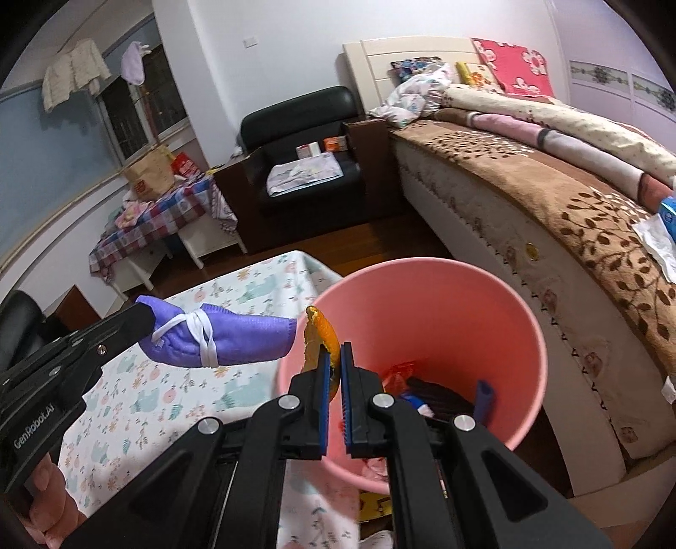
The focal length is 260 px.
Operator: Tell me the distance from the viewpoint to the pink bin at pixel (485, 304). In centimeters, please.
Robot: 23.0 cm.
Operator: Tell me the distance from the viewpoint to pixel (395, 498). In centimeters, please.
Robot: 4.6 cm.
Operator: Tell me the distance from the viewpoint to the orange peel at pixel (323, 333). In centimeters, please.
Robot: 11.5 cm.
Operator: Tell me the distance from the viewpoint to pixel (208, 208). In centimeters, please.
Robot: 126.6 cm.
Operator: Tell me the distance from the viewpoint to pixel (475, 170). In centimeters, please.
Robot: 52.5 cm.
